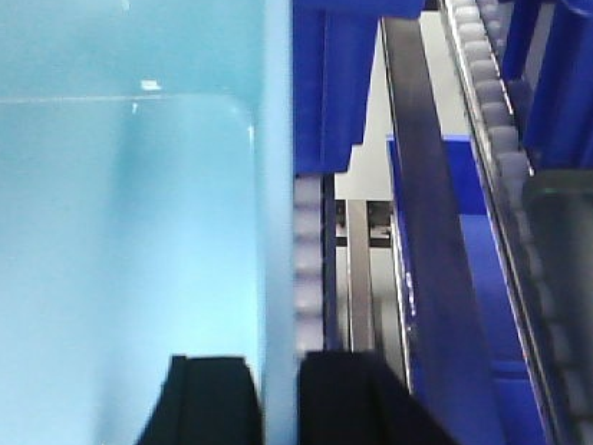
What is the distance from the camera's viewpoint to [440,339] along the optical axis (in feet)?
1.494

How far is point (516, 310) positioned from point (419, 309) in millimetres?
73

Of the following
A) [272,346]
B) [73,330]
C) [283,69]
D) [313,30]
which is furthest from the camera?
[313,30]

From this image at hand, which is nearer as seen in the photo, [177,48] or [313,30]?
[177,48]

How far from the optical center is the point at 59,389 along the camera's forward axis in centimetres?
21.3

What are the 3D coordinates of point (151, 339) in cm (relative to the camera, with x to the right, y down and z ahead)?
(-4.4, 3.6, 21.6)

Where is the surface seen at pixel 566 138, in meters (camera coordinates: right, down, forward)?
(0.204, -0.064, 0.549)

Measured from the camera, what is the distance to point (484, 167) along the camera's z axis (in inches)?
23.77

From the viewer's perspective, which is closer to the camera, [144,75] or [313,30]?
[144,75]

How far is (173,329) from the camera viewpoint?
212 millimetres

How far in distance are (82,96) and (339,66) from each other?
11.31 inches

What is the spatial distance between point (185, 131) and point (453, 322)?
287 mm

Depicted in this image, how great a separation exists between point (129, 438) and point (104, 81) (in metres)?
0.117

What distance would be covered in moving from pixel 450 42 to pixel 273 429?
74.5cm

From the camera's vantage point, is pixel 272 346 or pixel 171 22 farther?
pixel 171 22

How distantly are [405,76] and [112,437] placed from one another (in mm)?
481

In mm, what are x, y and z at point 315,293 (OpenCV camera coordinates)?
(13, 50, 504)

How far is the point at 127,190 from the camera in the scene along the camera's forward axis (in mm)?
216

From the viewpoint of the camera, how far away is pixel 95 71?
22.5 centimetres

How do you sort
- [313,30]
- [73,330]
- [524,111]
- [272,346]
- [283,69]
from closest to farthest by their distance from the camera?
[272,346]
[283,69]
[73,330]
[313,30]
[524,111]

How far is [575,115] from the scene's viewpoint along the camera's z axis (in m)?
0.535

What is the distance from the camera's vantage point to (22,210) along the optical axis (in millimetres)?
213

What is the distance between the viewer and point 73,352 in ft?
0.702
